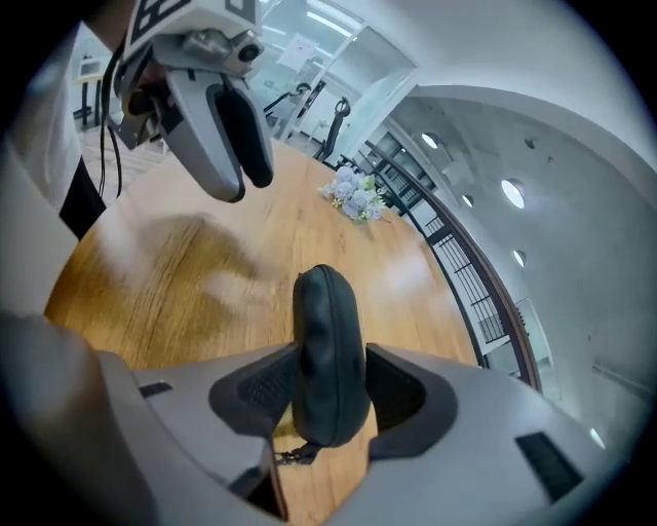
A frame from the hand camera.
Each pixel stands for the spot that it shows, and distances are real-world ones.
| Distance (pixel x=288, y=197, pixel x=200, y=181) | 0.23 meters |
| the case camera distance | 0.11 meters |
